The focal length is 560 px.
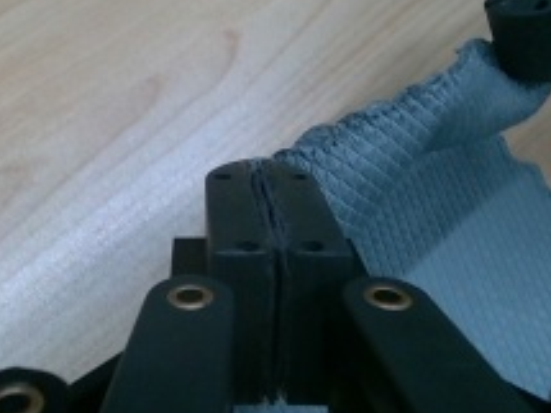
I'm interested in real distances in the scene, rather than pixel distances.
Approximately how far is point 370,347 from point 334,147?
7.2cm

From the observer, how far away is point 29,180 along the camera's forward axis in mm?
143

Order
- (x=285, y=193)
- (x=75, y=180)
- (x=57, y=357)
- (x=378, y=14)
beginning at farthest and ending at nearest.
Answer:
(x=378, y=14) → (x=75, y=180) → (x=57, y=357) → (x=285, y=193)

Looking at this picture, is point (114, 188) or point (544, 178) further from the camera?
point (544, 178)

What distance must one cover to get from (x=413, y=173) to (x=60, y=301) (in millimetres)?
104

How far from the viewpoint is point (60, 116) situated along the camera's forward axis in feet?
0.51

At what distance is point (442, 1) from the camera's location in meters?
0.21

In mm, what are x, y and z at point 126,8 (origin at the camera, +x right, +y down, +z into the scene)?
(-50, -66, 178)

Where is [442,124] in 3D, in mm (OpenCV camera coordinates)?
(39, -20, 138)

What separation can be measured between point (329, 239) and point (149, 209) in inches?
3.08

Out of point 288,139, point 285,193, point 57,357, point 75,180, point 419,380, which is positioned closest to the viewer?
point 419,380

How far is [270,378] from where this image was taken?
0.259 ft

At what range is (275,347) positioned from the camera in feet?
0.26

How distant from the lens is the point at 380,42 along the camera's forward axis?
197mm

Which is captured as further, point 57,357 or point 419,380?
point 57,357

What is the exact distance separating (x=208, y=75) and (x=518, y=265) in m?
0.10

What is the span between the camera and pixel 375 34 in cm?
19.8

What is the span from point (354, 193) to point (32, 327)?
8.2 cm

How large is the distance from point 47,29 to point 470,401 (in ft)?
0.53

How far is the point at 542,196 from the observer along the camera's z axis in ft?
0.59

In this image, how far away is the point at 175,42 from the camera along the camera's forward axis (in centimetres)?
17.7

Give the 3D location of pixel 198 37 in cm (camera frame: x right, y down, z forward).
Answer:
(-2.6, -5.6, 17.9)

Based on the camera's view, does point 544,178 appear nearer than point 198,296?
No
